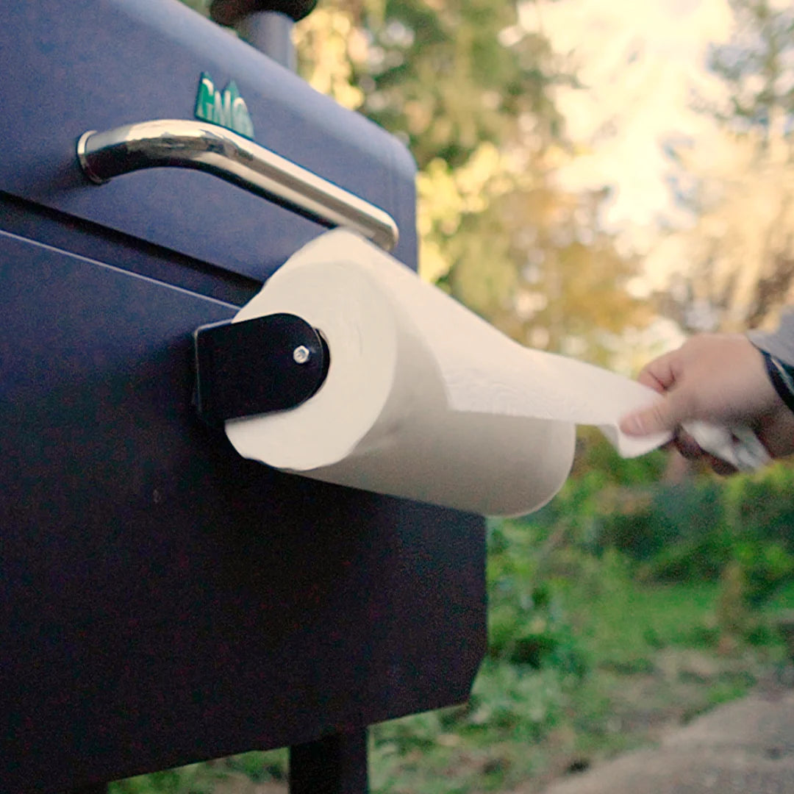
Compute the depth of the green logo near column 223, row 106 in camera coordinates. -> 926 millimeters
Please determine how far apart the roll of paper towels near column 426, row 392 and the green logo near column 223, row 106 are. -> 270 millimeters
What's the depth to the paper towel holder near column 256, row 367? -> 834 millimeters
